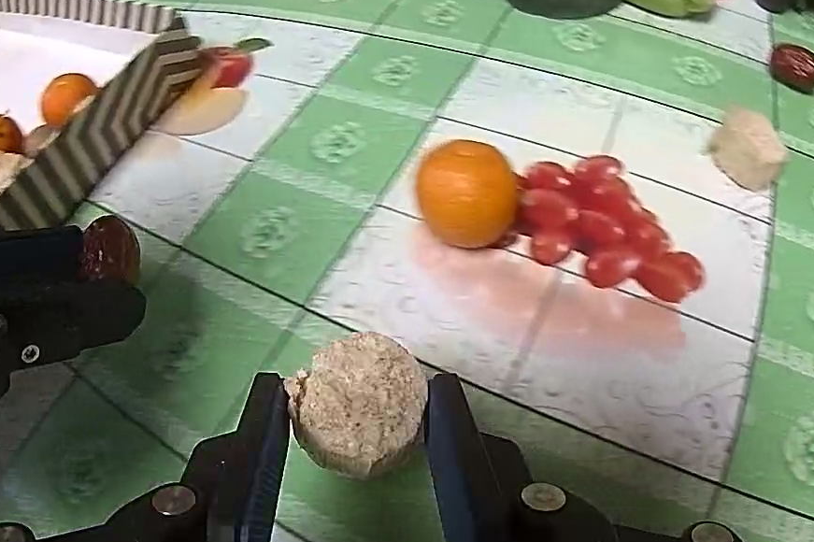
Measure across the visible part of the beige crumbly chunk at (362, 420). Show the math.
Physical size ≈ 3.0 cm
Endpoints: (348, 336), (372, 477)
Apparent size = sqrt((372 - 348)^2 + (477 - 336)^2) = 143 px
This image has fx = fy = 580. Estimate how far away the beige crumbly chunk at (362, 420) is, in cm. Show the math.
Depth = focal length * physical size / apparent size = 580 * 3.0 / 143 = 12.2 cm
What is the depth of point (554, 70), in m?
0.229
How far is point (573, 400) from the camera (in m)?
0.146
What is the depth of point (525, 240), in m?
0.180
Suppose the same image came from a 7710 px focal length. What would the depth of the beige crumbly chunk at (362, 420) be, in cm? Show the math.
Depth = focal length * physical size / apparent size = 7710 * 3.0 / 143 = 161.7 cm
